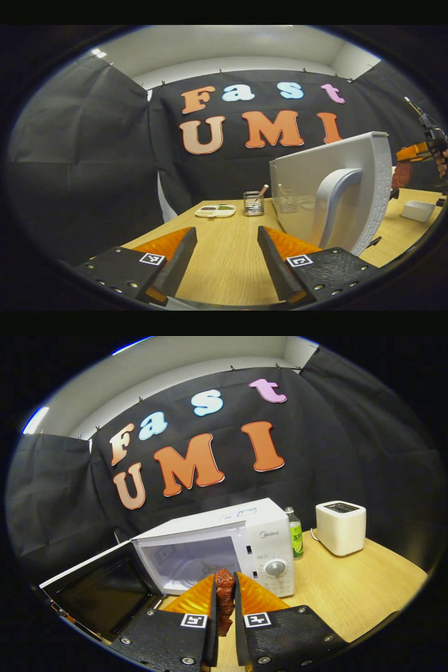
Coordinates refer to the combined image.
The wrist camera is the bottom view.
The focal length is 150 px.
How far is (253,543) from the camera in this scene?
0.272m

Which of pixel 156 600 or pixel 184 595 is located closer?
pixel 184 595

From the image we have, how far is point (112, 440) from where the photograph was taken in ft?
2.610

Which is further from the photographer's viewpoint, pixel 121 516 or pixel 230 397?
pixel 121 516

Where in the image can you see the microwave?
(222, 545)

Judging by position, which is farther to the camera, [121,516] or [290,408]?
[121,516]

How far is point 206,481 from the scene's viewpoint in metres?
0.745

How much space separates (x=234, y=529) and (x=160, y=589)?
14.57 inches

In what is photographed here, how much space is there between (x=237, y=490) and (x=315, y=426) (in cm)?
62.3

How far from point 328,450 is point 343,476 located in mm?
182

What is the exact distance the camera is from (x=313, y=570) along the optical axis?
0.369 m

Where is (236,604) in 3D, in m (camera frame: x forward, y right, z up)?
(0.078, 0.008, -0.077)

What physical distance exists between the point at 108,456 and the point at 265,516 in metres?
1.197

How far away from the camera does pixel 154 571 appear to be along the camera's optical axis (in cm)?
40.0

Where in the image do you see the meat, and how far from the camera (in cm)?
(225, 597), 9.6 cm

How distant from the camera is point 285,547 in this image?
0.851 ft

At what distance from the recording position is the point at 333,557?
379 millimetres

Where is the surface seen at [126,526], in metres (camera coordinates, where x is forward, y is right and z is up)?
(0.878, -0.698, -0.170)

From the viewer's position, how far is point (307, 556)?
46.7 centimetres
